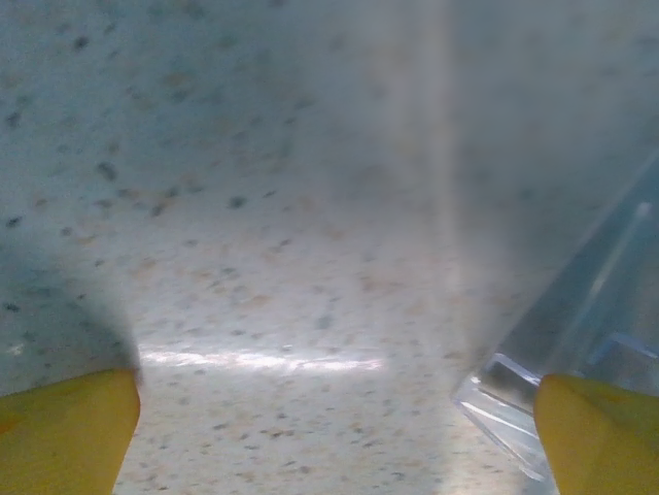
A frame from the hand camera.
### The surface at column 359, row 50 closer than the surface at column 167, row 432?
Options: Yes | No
Yes

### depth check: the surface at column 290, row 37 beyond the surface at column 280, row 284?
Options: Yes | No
No

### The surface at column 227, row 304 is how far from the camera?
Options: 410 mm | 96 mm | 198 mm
96 mm

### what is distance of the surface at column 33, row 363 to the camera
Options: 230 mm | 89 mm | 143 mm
89 mm

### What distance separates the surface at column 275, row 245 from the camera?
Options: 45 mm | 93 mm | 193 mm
93 mm

